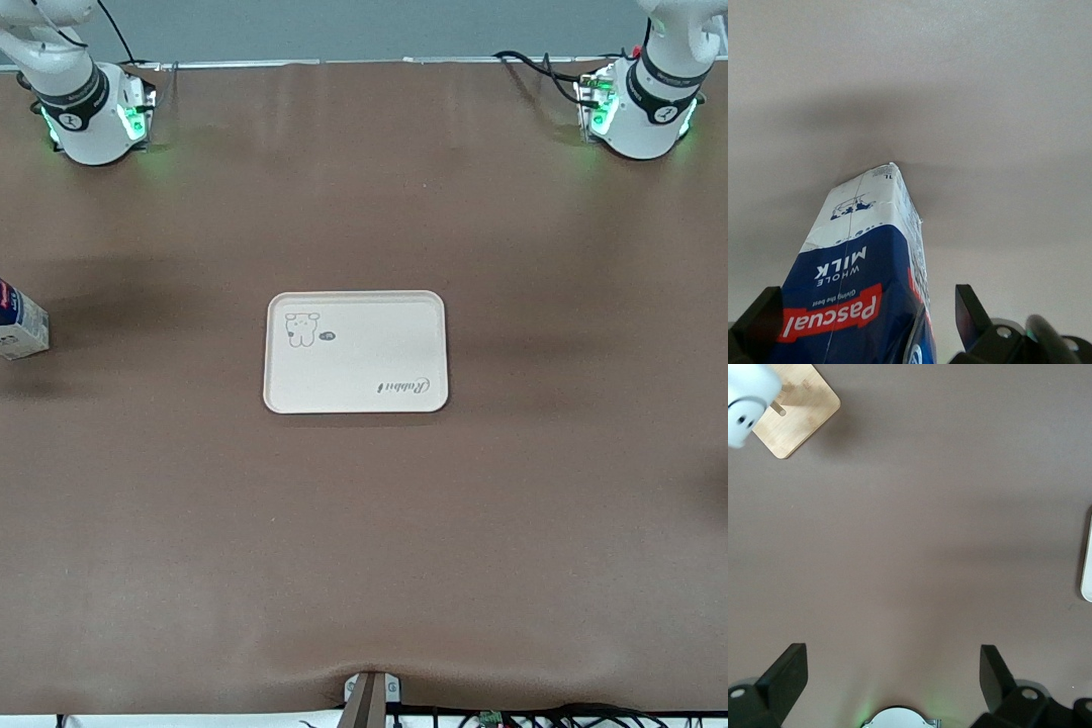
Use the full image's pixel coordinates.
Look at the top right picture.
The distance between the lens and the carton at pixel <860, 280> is 6 inches.
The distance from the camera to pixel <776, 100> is 10 inches.
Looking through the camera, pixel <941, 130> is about 11 inches away.
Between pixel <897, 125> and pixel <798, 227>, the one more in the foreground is pixel <897, 125>.
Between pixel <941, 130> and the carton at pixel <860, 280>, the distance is 6 inches.
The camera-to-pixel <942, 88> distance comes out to 10 inches.
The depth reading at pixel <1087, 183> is 11 inches.
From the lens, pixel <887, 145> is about 11 inches away.
